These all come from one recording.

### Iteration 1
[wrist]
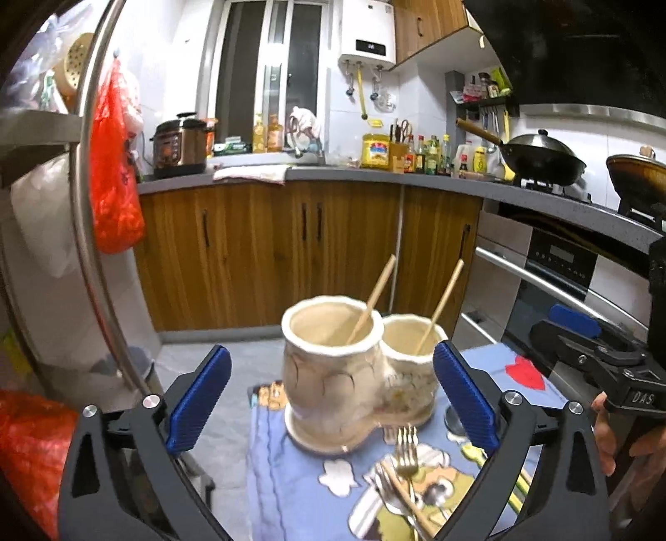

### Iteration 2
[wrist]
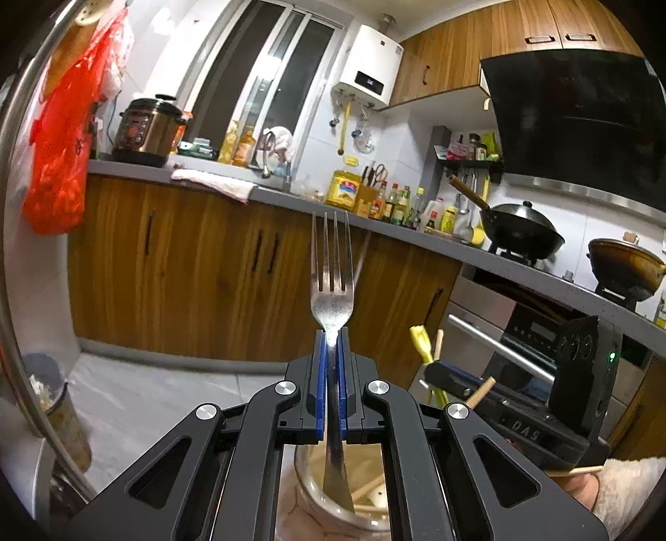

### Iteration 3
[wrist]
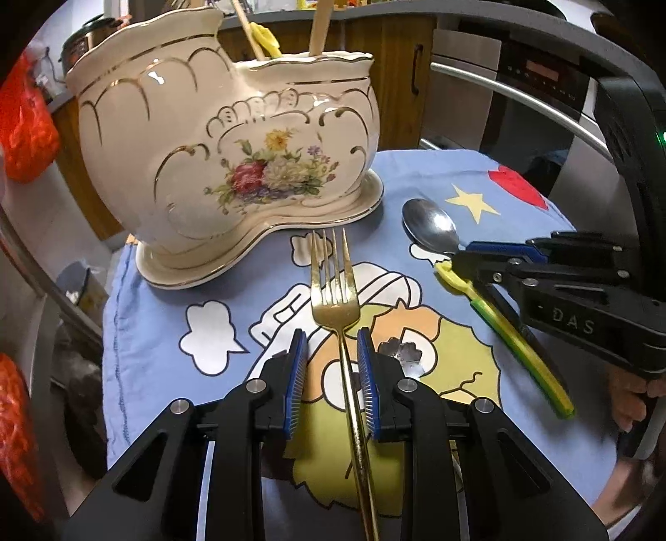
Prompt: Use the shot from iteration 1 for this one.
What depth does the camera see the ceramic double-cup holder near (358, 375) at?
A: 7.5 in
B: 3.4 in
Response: A

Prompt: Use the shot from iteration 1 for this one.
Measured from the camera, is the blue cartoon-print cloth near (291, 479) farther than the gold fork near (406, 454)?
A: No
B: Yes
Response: A

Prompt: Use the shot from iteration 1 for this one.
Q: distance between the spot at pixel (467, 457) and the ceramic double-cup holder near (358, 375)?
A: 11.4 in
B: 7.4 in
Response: B

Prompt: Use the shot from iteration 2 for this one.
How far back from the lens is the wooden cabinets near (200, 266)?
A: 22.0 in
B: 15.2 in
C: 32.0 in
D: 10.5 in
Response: C

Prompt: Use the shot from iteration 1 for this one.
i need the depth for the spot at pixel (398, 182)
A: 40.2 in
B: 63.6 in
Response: A

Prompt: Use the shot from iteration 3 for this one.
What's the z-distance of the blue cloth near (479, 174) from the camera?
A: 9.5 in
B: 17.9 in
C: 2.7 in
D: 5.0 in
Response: A

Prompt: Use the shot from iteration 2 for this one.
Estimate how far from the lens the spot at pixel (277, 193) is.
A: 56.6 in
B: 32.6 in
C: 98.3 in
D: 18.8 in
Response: B

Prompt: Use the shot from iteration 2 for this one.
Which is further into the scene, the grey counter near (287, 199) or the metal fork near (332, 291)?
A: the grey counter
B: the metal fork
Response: A

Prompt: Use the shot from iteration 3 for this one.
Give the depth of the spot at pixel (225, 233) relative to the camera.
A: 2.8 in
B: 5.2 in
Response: B

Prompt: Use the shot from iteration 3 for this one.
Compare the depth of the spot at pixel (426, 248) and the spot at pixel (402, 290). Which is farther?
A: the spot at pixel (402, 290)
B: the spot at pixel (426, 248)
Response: B

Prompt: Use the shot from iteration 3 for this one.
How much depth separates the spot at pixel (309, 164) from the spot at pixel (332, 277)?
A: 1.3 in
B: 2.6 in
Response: A

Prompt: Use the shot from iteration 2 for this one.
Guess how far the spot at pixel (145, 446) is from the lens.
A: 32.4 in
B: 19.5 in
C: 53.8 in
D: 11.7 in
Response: B

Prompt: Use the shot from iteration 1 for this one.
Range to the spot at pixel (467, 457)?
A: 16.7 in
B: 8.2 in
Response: B

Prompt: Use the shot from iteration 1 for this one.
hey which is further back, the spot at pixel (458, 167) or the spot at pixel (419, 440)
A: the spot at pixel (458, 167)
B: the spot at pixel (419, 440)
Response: A

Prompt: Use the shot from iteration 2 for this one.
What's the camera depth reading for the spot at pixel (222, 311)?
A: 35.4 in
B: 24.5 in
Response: A

